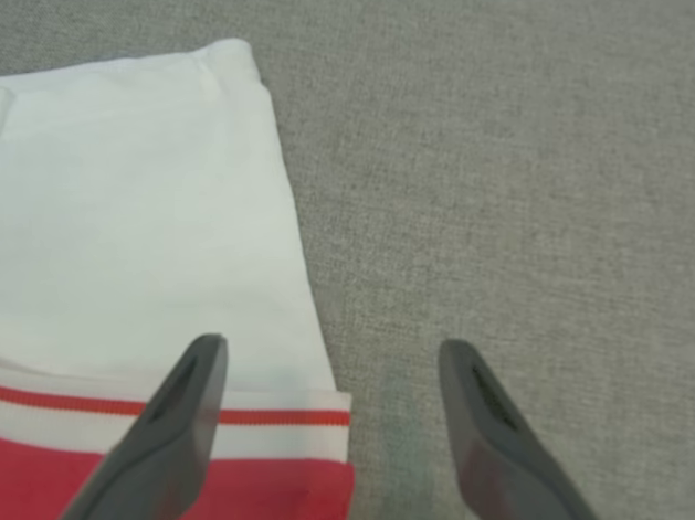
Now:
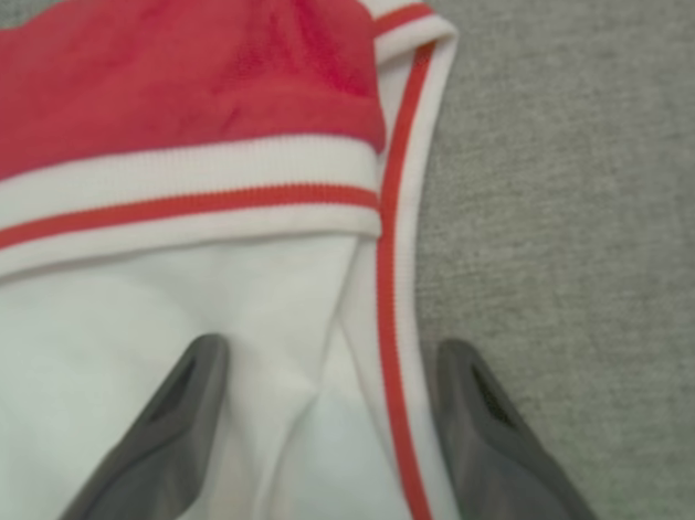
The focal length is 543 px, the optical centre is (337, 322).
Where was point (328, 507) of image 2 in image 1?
out of view
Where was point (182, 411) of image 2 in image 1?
on the gripper
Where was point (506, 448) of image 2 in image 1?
on the gripper
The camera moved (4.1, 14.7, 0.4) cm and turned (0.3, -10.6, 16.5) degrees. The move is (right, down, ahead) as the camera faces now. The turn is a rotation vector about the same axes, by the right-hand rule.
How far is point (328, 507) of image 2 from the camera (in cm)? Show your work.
Match in image 1: out of view, so can't triangulate
Depth ≈ 9.7 cm
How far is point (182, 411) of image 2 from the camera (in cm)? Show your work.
Match in image 1: it moves with the camera, so can't triangulate
Depth ≈ 8.3 cm
